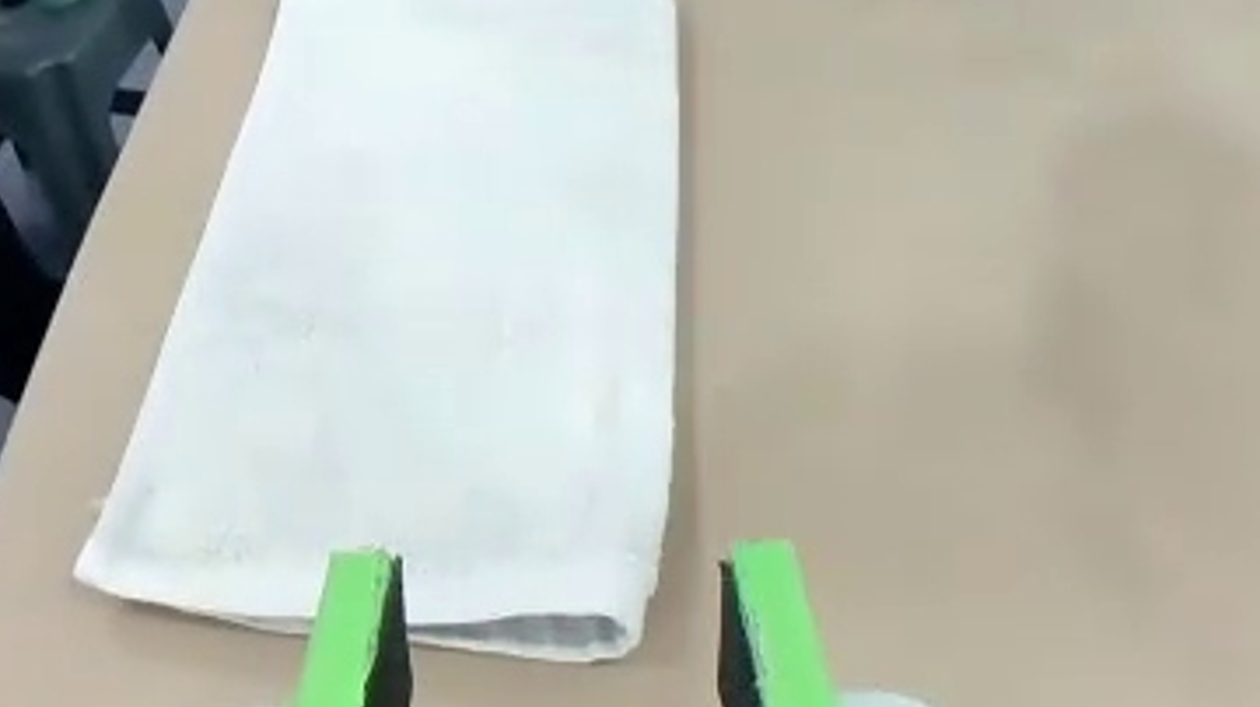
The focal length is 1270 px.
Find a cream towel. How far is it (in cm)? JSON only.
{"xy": [439, 288], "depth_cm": 48.5}
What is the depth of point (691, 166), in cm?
53.4
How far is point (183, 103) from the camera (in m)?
0.553
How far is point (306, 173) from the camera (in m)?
0.523
